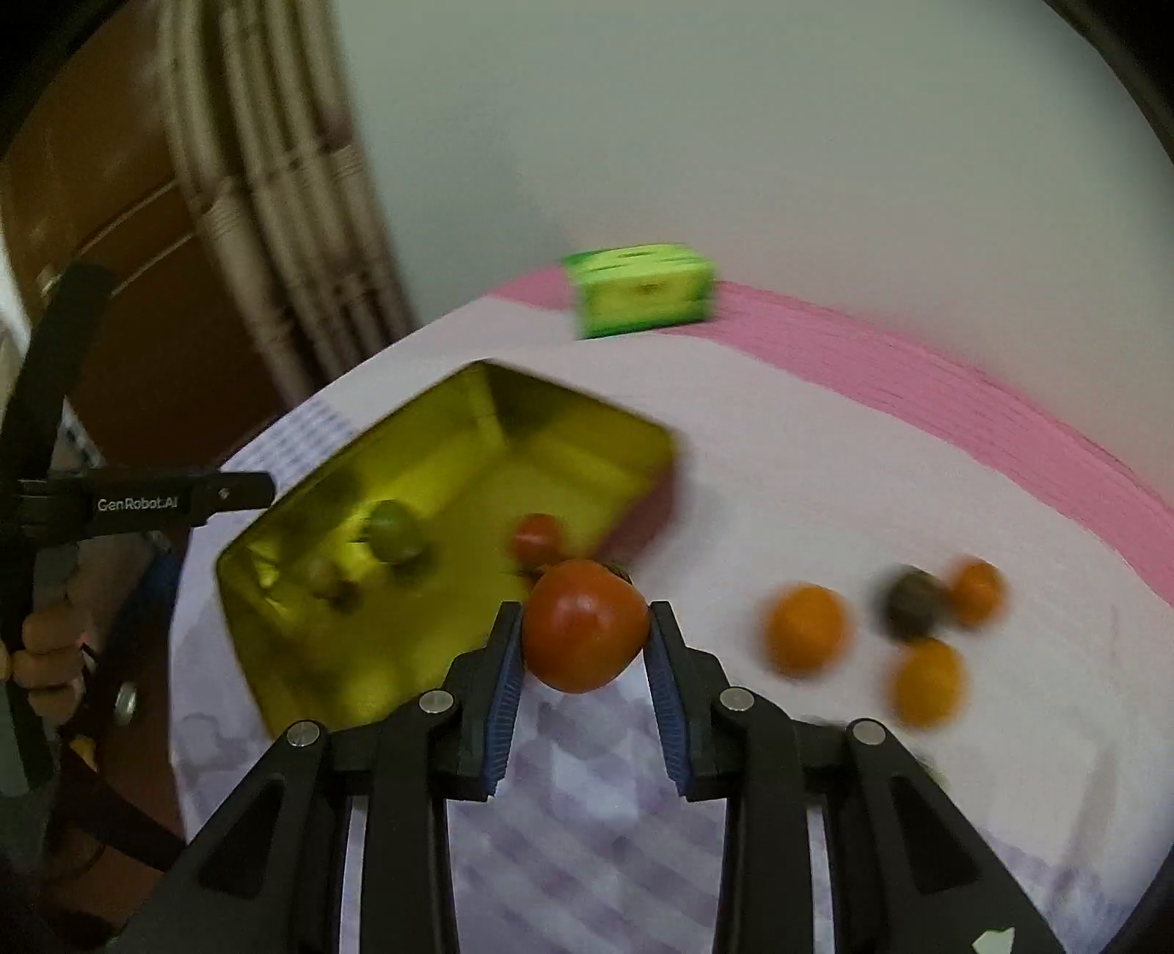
Looking at this photo, is the dark fruit near (914, 604) or the yellow-gold tray near (309, 485) farther from where the picture was taken? The yellow-gold tray.
Looking at this photo, is the green box near (643, 298) or the small brown fruit near (331, 580) farther from where the picture was taken? The green box.
Looking at this photo, is the small red fruit near (538, 538) or the red tomato near (584, 624) farther from where the picture was taken? The small red fruit.
Looking at the picture, what's the actual width of the red tomato near (584, 624)? (in millimetres) No need to be exact. 30 mm.
How far does the camera sit from the green fruit near (395, 530)? (in millimetres) No need to be exact. 227 mm.
